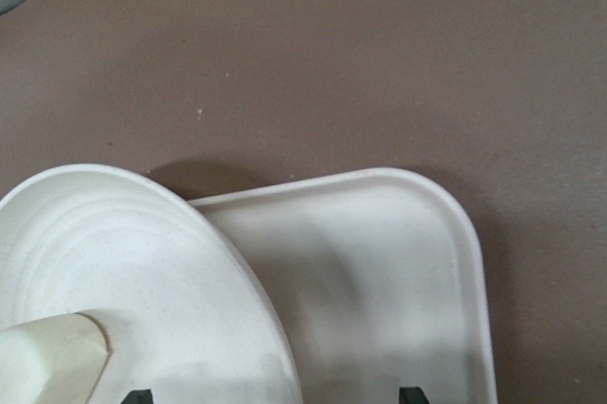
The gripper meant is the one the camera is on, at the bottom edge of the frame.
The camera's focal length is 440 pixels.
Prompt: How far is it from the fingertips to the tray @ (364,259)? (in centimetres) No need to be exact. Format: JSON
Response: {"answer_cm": 6}

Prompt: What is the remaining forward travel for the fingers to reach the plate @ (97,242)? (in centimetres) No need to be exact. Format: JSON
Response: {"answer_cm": 6}

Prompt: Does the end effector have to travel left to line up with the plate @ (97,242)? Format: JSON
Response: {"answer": true}

